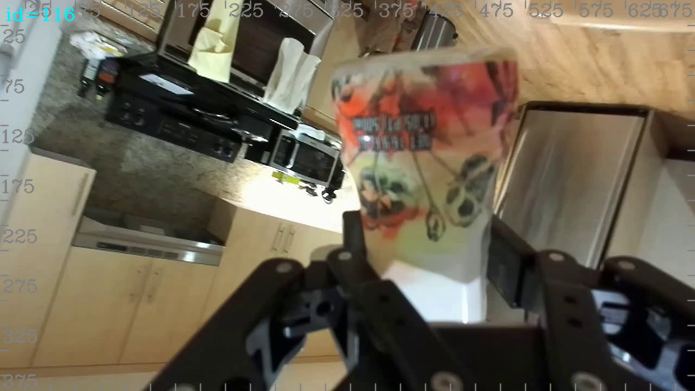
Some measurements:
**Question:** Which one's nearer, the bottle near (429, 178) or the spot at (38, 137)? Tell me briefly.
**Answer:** the bottle near (429, 178)

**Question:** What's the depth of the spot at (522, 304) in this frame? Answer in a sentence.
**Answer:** The depth is 12.9 cm.

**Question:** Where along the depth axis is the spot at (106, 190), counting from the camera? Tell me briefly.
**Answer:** 221.1 cm, roughly.

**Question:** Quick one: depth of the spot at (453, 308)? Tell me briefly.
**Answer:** Maybe 13.3 cm.

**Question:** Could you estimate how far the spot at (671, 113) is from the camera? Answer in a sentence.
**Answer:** The camera is 196.0 cm from the spot at (671, 113).

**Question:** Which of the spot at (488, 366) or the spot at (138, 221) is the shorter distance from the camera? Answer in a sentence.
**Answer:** That would be the spot at (488, 366).

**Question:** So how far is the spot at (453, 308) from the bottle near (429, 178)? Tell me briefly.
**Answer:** Roughly 4.7 cm.

